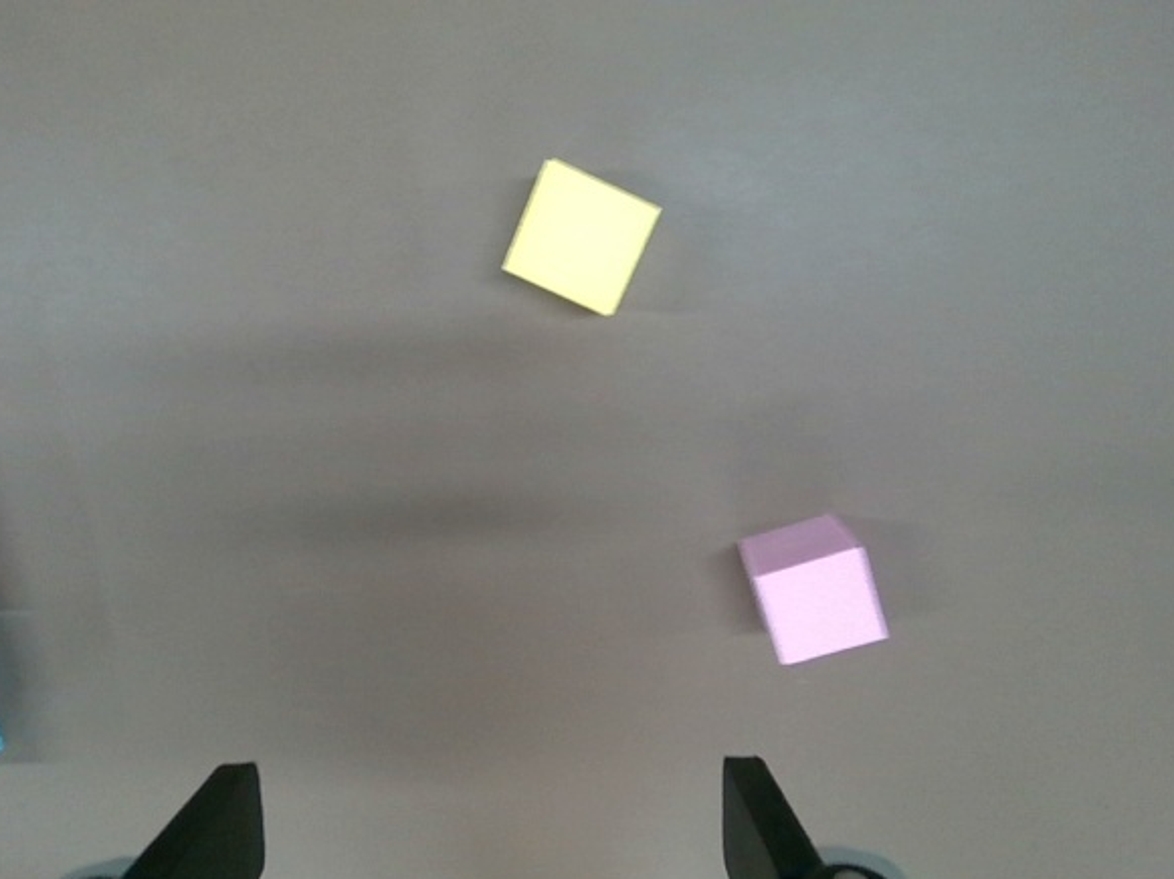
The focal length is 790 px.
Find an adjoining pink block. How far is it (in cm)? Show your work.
Location: (807, 566)
Edges: (794, 523), (831, 652)
Size in the image = √((831 − 794)² + (652 − 523)²) = 134 px
Actual size ≈ 8.1 cm
Depth = focal length × actual size / size in the image = 790 × 8.1 / 134 = 47.8 cm
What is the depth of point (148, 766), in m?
0.60
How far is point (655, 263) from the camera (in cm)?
46.0
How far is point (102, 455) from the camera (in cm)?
52.6
